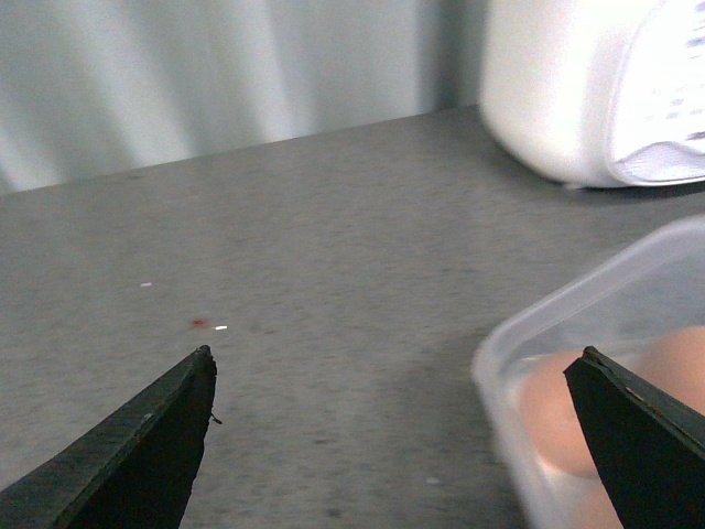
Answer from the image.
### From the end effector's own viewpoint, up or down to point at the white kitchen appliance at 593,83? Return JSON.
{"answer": "up"}

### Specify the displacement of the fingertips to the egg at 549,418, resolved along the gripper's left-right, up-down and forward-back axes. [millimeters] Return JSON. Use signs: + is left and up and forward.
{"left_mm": -54, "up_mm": -41, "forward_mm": 20}

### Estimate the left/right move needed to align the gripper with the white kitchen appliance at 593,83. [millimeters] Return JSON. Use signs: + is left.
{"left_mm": -141}

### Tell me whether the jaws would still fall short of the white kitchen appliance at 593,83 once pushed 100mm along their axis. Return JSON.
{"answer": true}

